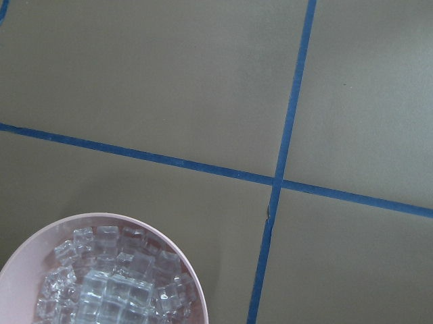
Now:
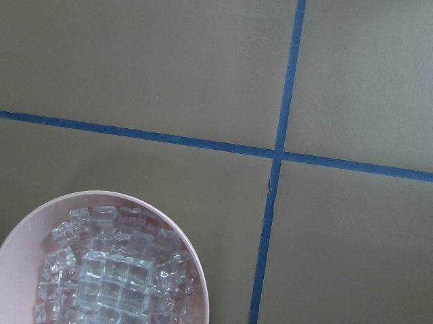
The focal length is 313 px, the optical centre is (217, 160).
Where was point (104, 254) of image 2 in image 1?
[105, 274]
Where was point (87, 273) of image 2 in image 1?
[88, 292]
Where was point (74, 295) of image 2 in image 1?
[72, 313]
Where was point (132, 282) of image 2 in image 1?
[132, 303]
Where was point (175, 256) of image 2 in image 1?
[175, 279]
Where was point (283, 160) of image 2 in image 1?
[282, 188]
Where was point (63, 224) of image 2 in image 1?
[66, 242]
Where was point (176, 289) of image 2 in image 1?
[174, 312]
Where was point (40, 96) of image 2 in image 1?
[48, 113]
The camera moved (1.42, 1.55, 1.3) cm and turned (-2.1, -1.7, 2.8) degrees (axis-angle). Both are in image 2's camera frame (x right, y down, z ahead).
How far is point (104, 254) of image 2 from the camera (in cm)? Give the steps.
Same point in image 1: (105, 274)
Lens distortion: small
With the camera's turn undone = (105, 274) rotated by (2.1, 1.7, -2.8) degrees = (122, 265)
Shift in x = 122 − 104 = 18 px
Pixels from centre = 122 − 217 = -95 px
Depth = (focal length × move right − pixels from centre × move ahead) ÷ shift = (313 × 1.42 − (-95) × 1.3) ÷ 18 = (444.46 − (-123.5)) ÷ 18 = 567.96 ÷ 18 = 31.6 cm
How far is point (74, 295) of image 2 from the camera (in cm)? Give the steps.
Same point in image 1: (72, 313)
Lens distortion: small
With the camera's turn undone = (72, 313) rotated by (2.1, 1.7, -2.8) degrees = (93, 304)
Shift in x = 93 − 74 = 19 px
Pixels from centre = 93 − 217 = -124 px
Depth = (focal length × move right − pixels from centre × move ahead) ÷ shift = (313 × 1.42 − (-124) × 1.3) ÷ 19 = (444.46 − (-161.2)) ÷ 19 = 605.66 ÷ 19 = 31.9 cm
